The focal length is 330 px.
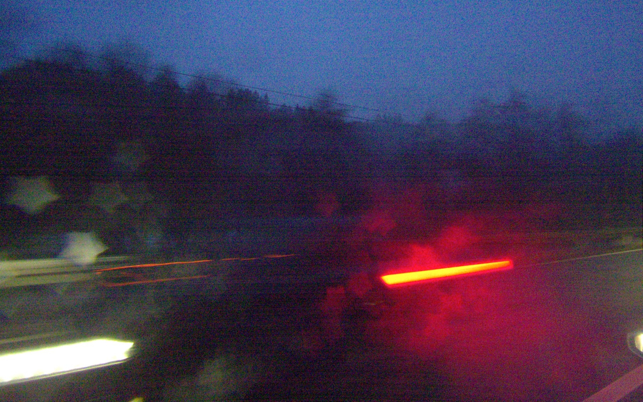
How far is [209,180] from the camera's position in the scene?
33.9 meters

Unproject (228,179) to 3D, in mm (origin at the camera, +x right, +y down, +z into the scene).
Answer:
(-10358, -2492, 35742)

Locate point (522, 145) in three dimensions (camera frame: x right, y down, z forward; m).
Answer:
(21.10, -5.94, 35.06)

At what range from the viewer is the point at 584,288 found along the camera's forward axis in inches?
224

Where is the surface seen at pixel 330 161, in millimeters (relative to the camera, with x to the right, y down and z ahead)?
(545, -3380, 27914)

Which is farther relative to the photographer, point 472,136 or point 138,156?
point 472,136

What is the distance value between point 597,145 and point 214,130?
32.0m

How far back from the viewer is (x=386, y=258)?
3115mm

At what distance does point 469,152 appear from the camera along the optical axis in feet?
123

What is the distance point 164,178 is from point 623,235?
103ft

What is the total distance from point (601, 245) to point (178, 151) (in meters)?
32.1

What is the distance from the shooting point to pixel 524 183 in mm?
43667

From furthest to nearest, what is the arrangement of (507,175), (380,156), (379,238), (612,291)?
(380,156) → (507,175) → (612,291) → (379,238)

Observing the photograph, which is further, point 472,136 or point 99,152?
point 472,136

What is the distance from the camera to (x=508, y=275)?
369 centimetres

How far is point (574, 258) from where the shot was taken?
9143 millimetres

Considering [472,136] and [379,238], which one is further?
[472,136]

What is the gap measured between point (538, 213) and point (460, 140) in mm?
15656

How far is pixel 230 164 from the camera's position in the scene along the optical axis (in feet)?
120

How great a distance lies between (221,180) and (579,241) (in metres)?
31.5

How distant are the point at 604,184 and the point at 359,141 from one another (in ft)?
64.7

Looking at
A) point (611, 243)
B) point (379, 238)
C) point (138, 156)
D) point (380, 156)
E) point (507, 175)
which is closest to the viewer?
point (379, 238)

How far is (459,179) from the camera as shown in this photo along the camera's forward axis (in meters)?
42.9
